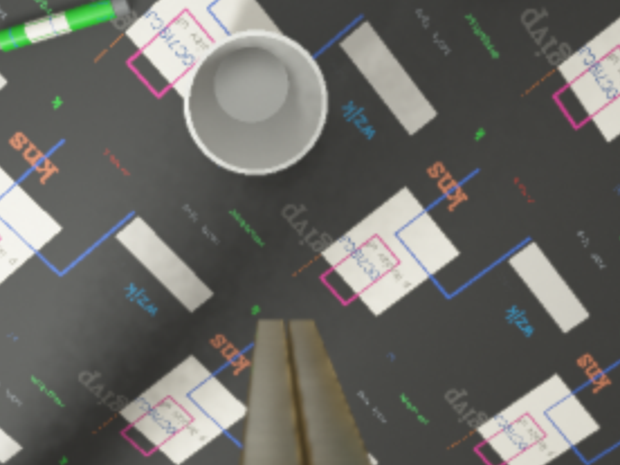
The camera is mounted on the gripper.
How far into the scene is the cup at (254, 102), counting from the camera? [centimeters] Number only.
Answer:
50.0
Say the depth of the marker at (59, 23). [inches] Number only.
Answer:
17.9
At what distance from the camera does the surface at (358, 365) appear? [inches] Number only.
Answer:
23.3
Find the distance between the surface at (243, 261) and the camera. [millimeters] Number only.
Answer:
547
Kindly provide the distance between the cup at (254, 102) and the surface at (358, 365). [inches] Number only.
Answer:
9.8
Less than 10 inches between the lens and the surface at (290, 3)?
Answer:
nope
